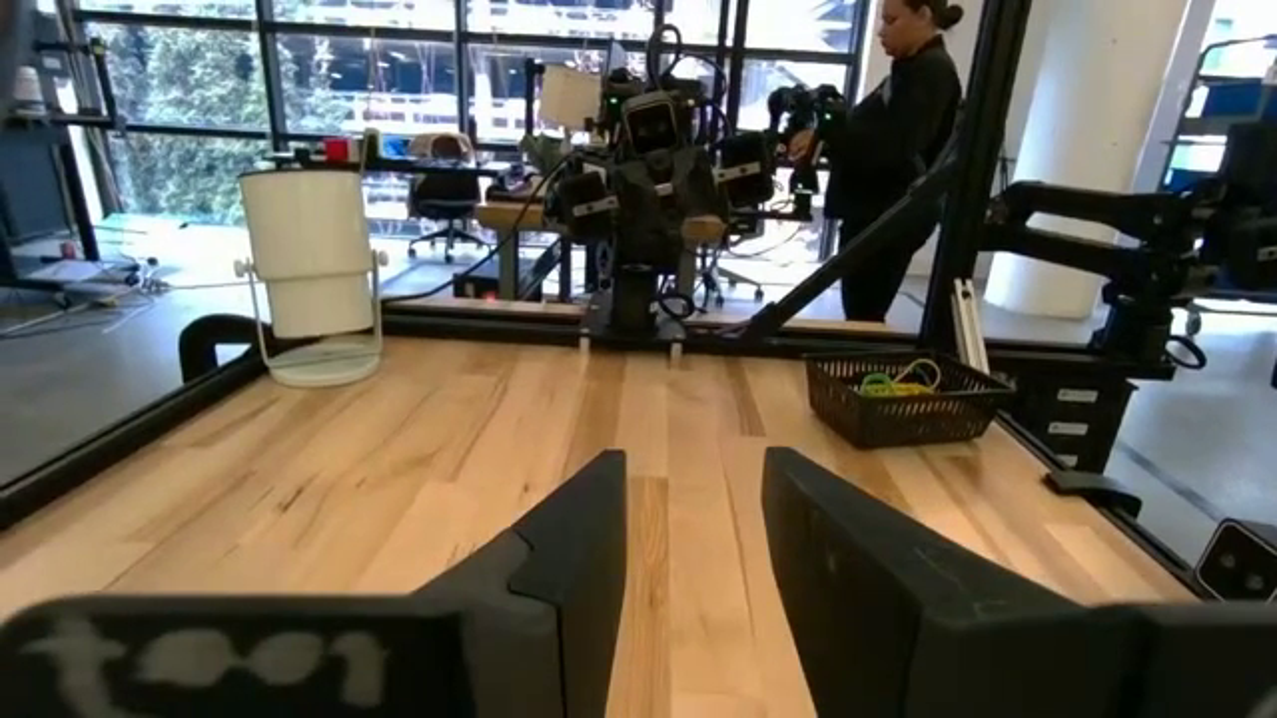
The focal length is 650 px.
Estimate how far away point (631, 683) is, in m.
0.308
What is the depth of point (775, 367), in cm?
73.9
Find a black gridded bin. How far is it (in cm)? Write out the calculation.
Position in the image: (938, 417)
Opposite edges: (810, 402), (1011, 394)
Size in the image = √((1011 - 810)² + (402 - 394)²) = 201 px
Actual size ≈ 17.4 cm
Distance from the camera = focal length · actual size / size in the image = 650 · 17.4 / 201 = 56.3 cm
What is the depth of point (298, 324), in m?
0.605
